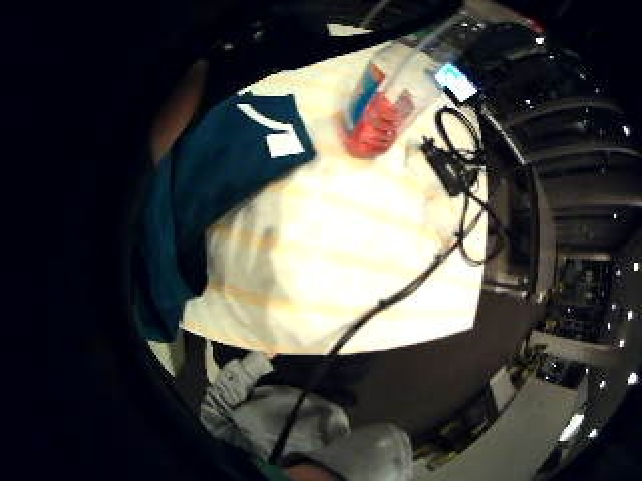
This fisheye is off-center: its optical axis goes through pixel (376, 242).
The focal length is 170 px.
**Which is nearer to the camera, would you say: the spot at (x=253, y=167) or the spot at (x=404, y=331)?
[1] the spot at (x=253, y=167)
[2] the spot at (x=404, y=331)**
1

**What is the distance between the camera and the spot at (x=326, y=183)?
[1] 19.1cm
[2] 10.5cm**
1

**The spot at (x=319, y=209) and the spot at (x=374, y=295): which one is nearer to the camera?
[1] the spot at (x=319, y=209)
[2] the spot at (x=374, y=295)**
1

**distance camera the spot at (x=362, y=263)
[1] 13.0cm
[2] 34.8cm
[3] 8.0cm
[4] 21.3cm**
4

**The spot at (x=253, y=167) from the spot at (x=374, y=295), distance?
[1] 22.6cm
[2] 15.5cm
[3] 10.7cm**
1

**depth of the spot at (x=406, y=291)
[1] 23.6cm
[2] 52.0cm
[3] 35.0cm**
1

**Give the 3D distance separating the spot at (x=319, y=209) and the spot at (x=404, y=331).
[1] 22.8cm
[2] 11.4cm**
1

